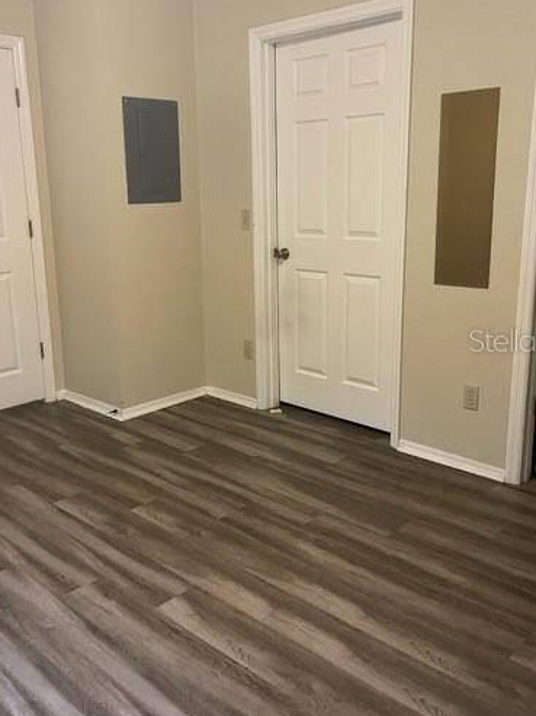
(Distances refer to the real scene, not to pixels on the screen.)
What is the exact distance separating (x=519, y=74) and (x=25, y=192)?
2697 mm

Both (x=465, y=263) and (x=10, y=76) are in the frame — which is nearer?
(x=465, y=263)

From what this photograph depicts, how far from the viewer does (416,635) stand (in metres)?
2.11

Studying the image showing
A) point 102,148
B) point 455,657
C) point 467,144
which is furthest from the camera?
point 102,148

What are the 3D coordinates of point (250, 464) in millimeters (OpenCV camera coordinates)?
(-85, 512, 3336)

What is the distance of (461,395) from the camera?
315 cm

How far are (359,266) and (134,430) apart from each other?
1.51 meters

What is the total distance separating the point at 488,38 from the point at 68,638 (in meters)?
2.68

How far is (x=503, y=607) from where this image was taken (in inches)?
88.2

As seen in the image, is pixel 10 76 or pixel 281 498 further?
pixel 10 76

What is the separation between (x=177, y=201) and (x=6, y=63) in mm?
1187

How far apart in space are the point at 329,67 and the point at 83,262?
1.71 metres

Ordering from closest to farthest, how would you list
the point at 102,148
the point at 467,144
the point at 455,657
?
1. the point at 455,657
2. the point at 467,144
3. the point at 102,148

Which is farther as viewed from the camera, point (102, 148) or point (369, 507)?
point (102, 148)

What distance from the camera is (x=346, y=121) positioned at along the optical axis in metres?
3.39

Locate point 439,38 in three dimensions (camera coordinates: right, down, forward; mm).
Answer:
(721, -1346, 2870)

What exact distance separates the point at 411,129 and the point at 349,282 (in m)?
0.85

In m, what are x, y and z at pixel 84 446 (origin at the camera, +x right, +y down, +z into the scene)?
(-0.95, 0.46, 3.56)

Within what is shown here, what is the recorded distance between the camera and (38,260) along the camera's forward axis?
4035 mm

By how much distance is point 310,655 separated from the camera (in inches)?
79.9

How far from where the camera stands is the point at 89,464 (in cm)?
335

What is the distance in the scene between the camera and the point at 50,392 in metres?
4.24

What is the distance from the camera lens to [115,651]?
2046mm
